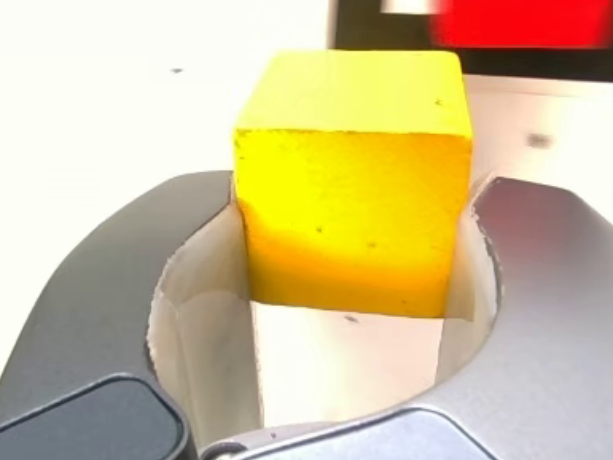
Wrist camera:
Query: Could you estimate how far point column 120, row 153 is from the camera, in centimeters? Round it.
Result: 24
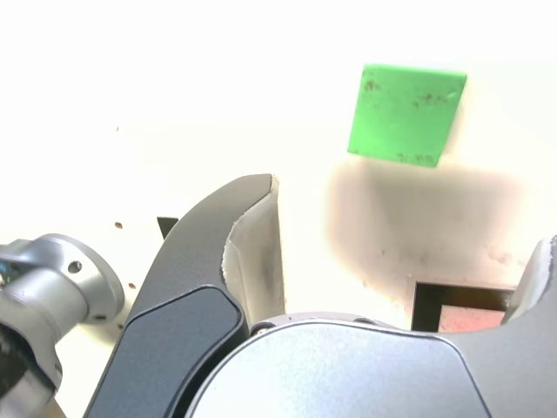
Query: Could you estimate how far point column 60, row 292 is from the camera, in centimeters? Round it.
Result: 29
